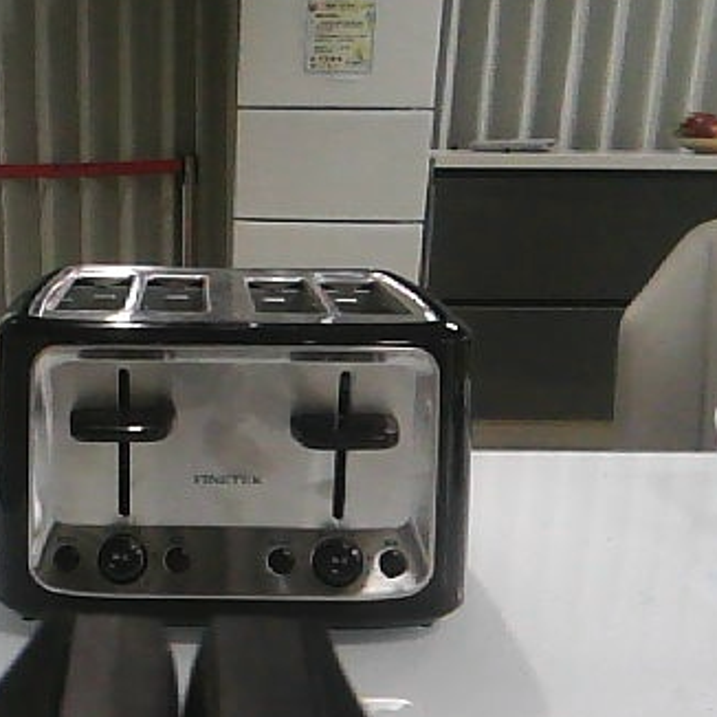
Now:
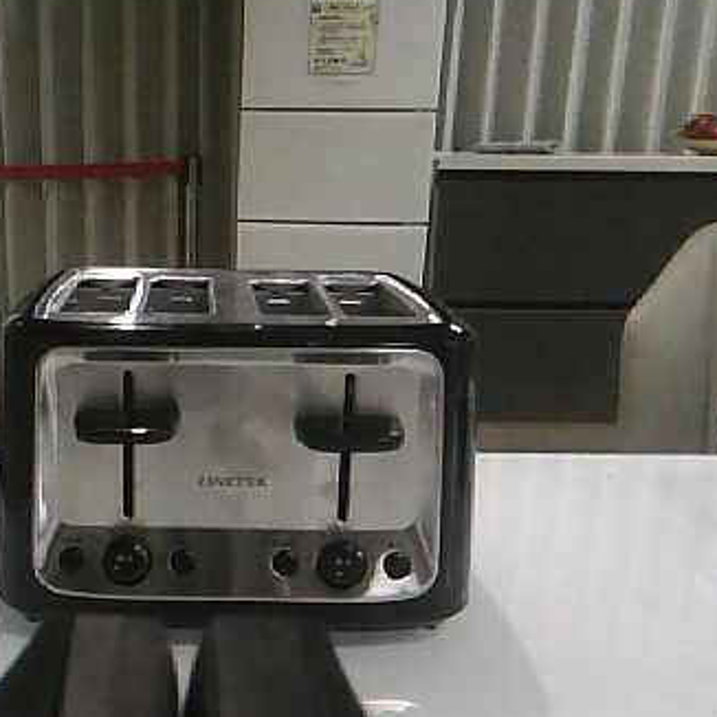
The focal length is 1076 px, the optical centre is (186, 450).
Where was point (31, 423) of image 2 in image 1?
[27, 421]
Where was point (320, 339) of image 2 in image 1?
[315, 337]
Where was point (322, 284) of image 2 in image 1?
[317, 282]
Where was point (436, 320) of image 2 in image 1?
[432, 317]
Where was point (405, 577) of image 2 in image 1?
[401, 575]
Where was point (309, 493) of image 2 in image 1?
[305, 491]
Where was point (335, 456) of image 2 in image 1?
[331, 454]
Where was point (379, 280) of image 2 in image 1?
[375, 278]
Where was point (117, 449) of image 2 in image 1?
[113, 448]
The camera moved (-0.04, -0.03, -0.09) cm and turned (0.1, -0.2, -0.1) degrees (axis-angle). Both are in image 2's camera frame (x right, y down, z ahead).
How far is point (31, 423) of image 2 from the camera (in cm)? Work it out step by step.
Match in image 1: (27, 421)
Lens distortion: small
With the camera's turn undone = (27, 421) rotated by (-0.1, 0.2, 0.1) degrees = (31, 423)
Disparity in x = 31 − 31 = 0 px, too small to triangulate
Depth ≈ 56.3 cm
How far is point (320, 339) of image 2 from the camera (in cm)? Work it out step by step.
Match in image 1: (315, 337)
Lens distortion: small
With the camera's turn undone = (315, 337) rotated by (-0.1, 0.2, 0.1) degrees = (319, 339)
Disparity in x = 319 − 320 = -1 px, too small to triangulate
Depth ≈ 55.1 cm
